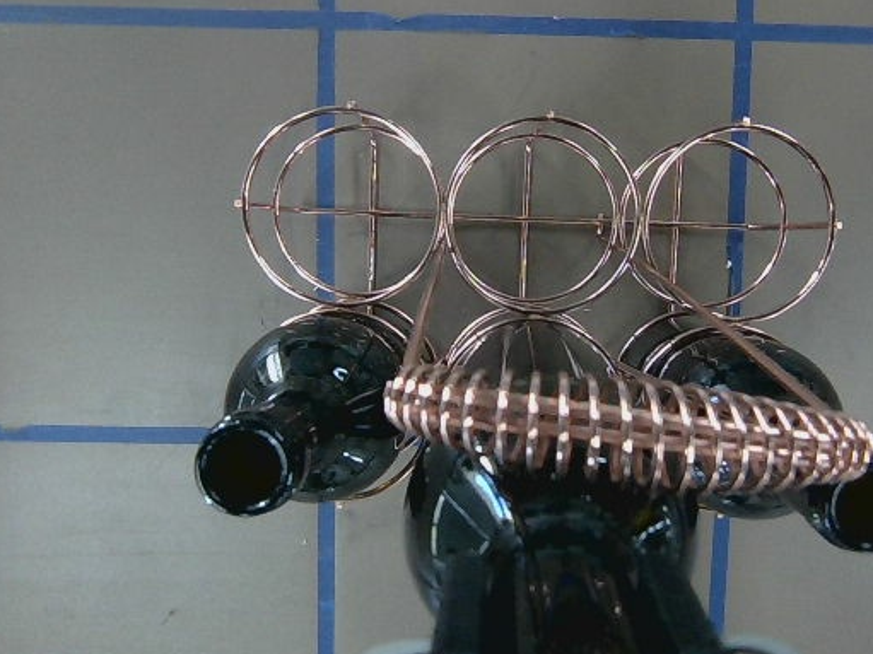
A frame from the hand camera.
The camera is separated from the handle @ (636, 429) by 147 millimetres.
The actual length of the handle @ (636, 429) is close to 94 millimetres.
